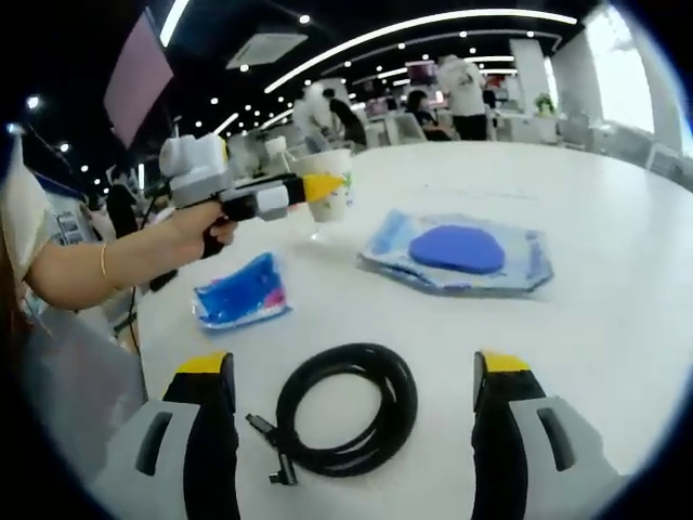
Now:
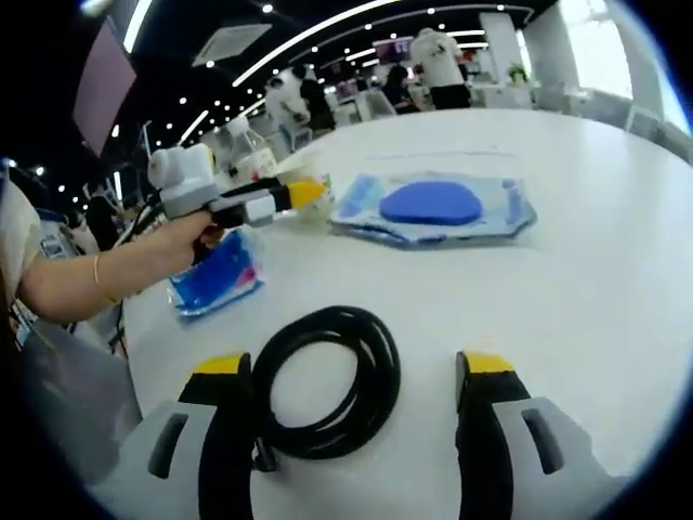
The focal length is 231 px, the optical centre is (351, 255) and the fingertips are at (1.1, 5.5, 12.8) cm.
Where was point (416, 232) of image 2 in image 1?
[442, 278]
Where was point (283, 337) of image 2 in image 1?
[310, 366]
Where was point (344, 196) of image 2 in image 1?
[377, 232]
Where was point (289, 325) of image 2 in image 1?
[317, 355]
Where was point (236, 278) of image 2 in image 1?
[263, 299]
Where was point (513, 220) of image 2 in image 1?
[533, 275]
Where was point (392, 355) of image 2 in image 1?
[411, 390]
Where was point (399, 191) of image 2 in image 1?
[429, 233]
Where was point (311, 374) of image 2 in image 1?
[335, 403]
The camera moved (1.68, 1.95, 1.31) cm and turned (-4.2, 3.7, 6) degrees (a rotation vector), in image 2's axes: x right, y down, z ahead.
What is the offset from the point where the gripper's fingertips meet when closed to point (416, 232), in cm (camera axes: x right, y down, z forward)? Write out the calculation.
In image 1: (442, 278)
Lens distortion: too large to triangulate
Depth by eye ≈ 20.7 cm
Right of the camera ≈ 6.0 cm
Down from the camera ≈ -2.2 cm
From the fingertips = (right, down, depth) − fingertips = (6.0, -2.2, 20.7) − (1.1, 5.5, 12.8) = (4.9, -7.7, 7.9) cm
Between the fingers? no
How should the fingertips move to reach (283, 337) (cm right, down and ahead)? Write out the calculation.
In image 1: (310, 366)
Lens distortion: too large to triangulate
Depth by eye ≈ 15.8 cm
Right of the camera ≈ -5.1 cm
Down from the camera ≈ 6.1 cm
From the fingertips = (right, down, depth) − fingertips = (-5.1, 6.1, 15.8) − (1.1, 5.5, 12.8) = (-6.2, 0.6, 3.0) cm
Between the fingers? no
